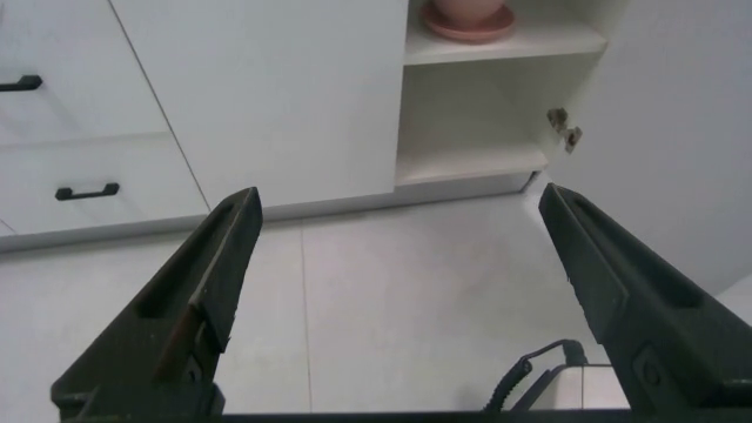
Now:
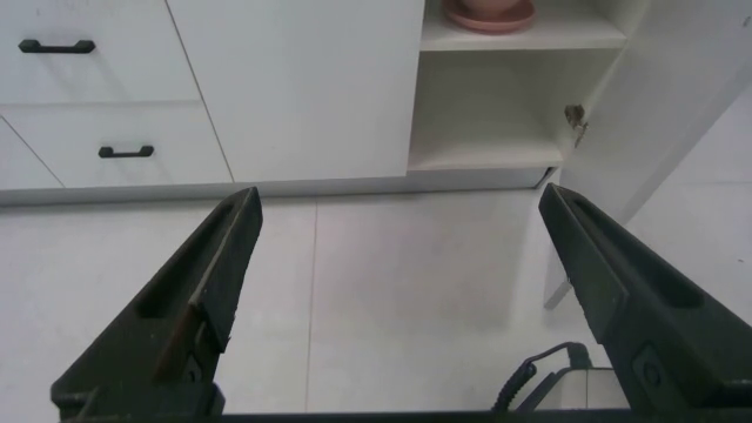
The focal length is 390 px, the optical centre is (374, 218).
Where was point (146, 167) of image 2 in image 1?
[111, 205]
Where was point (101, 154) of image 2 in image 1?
[58, 196]
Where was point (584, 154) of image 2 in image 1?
[570, 157]
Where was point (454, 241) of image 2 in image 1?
[446, 255]
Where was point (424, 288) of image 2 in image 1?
[422, 308]
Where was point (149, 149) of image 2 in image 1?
[114, 187]
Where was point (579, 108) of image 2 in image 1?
[562, 111]
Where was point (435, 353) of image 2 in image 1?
[441, 376]
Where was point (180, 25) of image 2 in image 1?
[141, 53]
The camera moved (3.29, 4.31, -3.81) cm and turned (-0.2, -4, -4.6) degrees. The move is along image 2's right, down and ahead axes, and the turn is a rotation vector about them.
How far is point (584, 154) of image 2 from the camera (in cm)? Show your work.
In image 1: (570, 157)
Lens distortion: small
Corrected for the turn = (570, 157) rotated by (0.2, 4, 4.6) degrees = (610, 171)
Shift in x = 610 - 584 = 26 px
Pixels from centre = 610 - 374 = 236 px
Depth = (focal length * move right - pixels from centre * move ahead) / shift = (390 * 3.29 - 236 * (-3.81)) / 26 = (1283.1 - (-899.16)) / 26 = 2182.26 / 26 = 83.9 cm
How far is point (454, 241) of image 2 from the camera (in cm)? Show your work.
In image 1: (446, 255)
Lens distortion: small
Corrected for the turn = (446, 255) rotated by (0.2, 4, 4.6) degrees = (471, 261)
Shift in y = 261 - 241 = 20 px
Pixels from centre = 261 - 218 = 43 px
Depth = (focal length * move down - pixels from centre * move ahead) / shift = (390 * 4.31 - 43 * (-3.81)) / 20 = (1680.9 - (-163.83)) / 20 = 1844.73 / 20 = 92.2 cm
